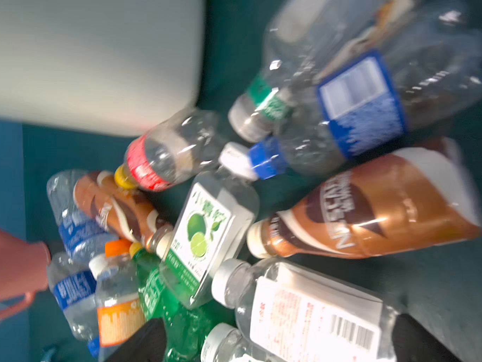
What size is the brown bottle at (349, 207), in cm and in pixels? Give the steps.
True span ≈ 15.6 cm
Edge pixels: (251, 226), (473, 185)
Span in pixels = √((473 − 251)² + (226 − 185)²) = 226 px
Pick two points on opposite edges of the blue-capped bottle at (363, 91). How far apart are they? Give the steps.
True span ≈ 5.1 cm
Edge pixels: (347, 64), (392, 139)
Span in pixels = √((392 − 347)² + (139 − 64)²) = 87 px
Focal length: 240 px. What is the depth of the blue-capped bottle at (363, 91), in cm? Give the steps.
Depth = focal length × true span ÷ span in pixels = 240 × 5.1 ÷ 87 = 14.1 cm
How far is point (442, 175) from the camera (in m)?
0.116
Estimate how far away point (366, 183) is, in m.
0.139
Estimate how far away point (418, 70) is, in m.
0.129
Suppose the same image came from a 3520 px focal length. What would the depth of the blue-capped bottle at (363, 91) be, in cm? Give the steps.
Depth = focal length × true span ÷ span in pixels = 3520 × 5.1 ÷ 87 = 206.3 cm
